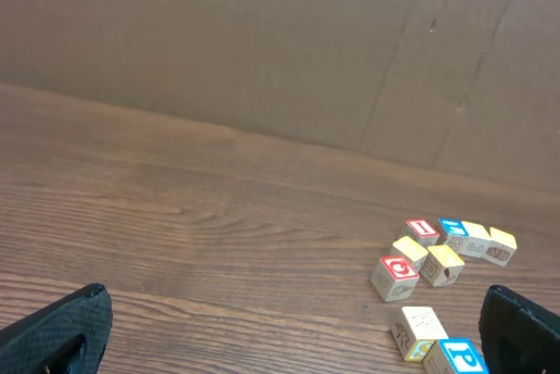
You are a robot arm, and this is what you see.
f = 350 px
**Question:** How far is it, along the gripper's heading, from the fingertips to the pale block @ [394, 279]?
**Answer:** ~7.1 inches.

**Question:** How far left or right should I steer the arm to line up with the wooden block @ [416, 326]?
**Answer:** Right 3.9 inches.

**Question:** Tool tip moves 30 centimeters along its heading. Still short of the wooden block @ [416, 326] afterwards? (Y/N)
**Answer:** N.

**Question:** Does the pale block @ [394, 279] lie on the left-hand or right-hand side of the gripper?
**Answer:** Right.

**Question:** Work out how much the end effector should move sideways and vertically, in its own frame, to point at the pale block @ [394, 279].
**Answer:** Right 3.8 inches; down 6.1 inches.

